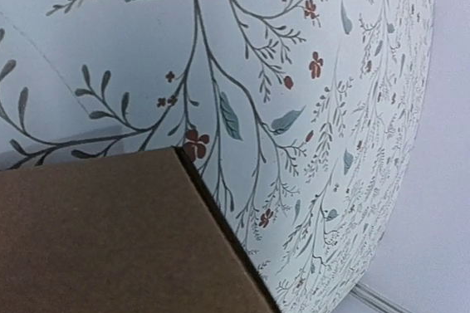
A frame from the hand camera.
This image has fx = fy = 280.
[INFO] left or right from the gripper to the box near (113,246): left
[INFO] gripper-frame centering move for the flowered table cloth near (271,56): 3 centimeters to the right, 7 centimeters up
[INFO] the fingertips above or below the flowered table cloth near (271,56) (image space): below
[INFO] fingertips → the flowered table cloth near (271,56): 11 centimeters
